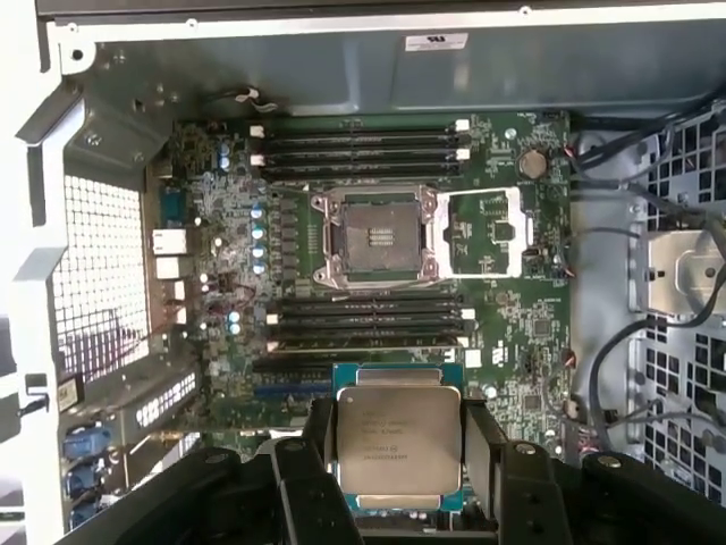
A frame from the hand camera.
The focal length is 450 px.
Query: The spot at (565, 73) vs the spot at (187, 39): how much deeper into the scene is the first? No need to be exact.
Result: 0.08 m.
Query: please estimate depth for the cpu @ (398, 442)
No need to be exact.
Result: 0.15 m.
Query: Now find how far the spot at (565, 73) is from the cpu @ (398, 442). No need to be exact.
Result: 0.24 m.
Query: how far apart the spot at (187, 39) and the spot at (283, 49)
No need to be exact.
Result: 0.04 m.
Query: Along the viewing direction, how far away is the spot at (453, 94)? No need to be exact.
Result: 0.30 m.
